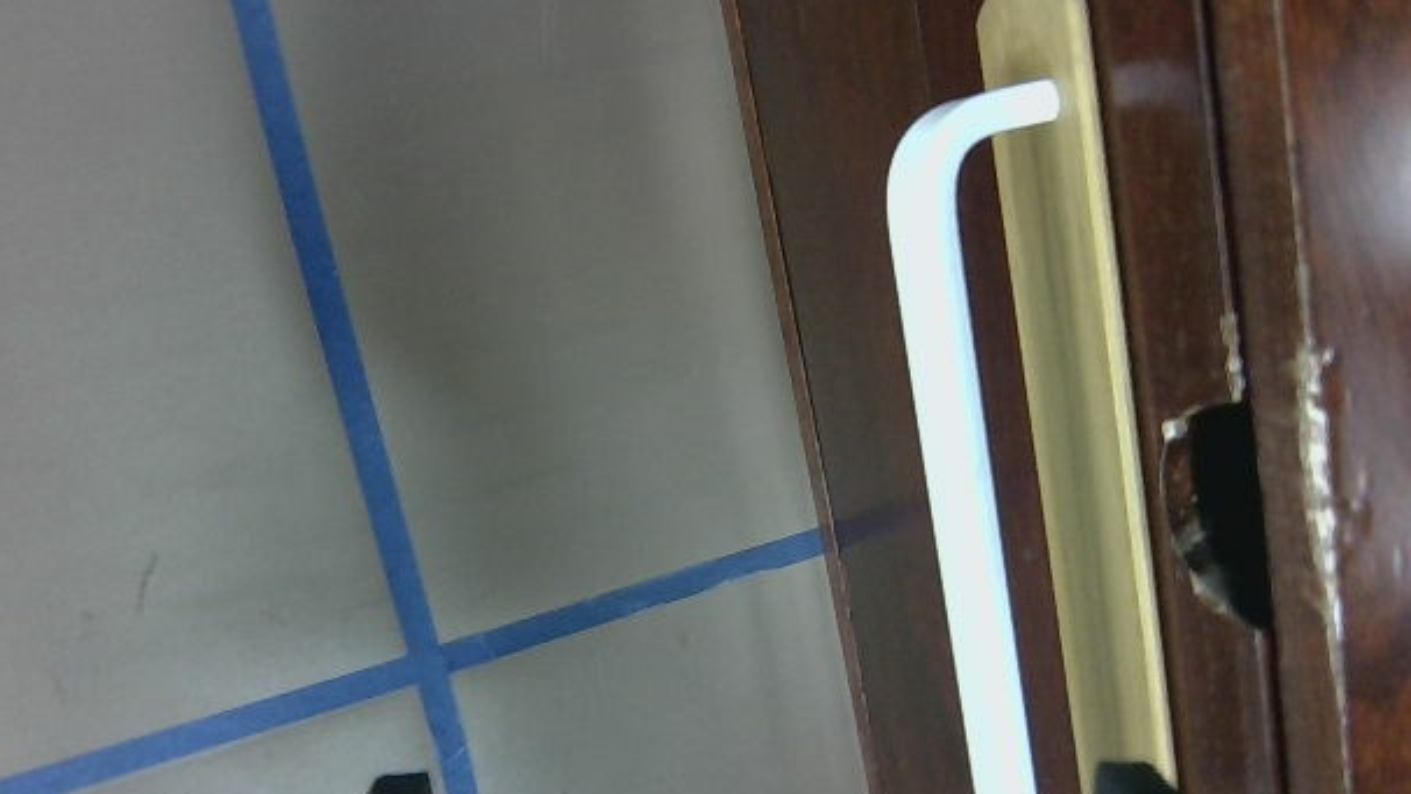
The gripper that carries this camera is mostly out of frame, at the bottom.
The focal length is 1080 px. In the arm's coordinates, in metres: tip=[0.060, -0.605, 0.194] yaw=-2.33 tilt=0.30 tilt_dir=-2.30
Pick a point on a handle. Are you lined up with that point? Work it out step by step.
Handle: at (937, 143)
Spot straight below the gripper: (534, 527)
Error right in the image ≈ 0.046 m
Error up in the image ≈ 0.099 m
Image right, in the arm's axes = (cos(yaw), sin(yaw)) = (cos(-2.33), sin(-2.33)) = (-0.688, -0.725)
Image up, in the arm's axes = (-sin(yaw), cos(yaw)) = (0.725, -0.688)
Move = error right × image right + error up × image up = 0.046 × (-0.688, -0.725) + 0.099 × (0.725, -0.688) = (0.040, -0.101) m
Target = tip + move = (0.060, -0.605) + (0.040, -0.101) = (0.100, -0.706) m
Length of the move = √(0.040² + (-0.101)²) = 0.109 m
Lined up (within 0.02 m)? 0.109 ≥ 0.02, so no
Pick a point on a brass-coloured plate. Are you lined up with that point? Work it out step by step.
Brass-coloured plate: at (1034, 22)
Spot straight below the gripper: (534, 527)
Error right in the image ≈ 0.068 m
Error up in the image ≈ 0.121 m
Image right, in the arm's axes = (cos(yaw), sin(yaw)) = (cos(-2.33), sin(-2.33)) = (-0.688, -0.725)
Image up, in the arm's axes = (-sin(yaw), cos(yaw)) = (0.725, -0.688)
Move = error right × image right + error up × image up = 0.068 × (-0.688, -0.725) + 0.121 × (0.725, -0.688) = (0.041, -0.133) m
Target = tip + move = (0.060, -0.605) + (0.041, -0.133) = (0.101, -0.738) m
Length of the move = √(0.041² + (-0.133)²) = 0.139 m
Lined up (within 0.02 m)? 0.139 ≥ 0.02, so no
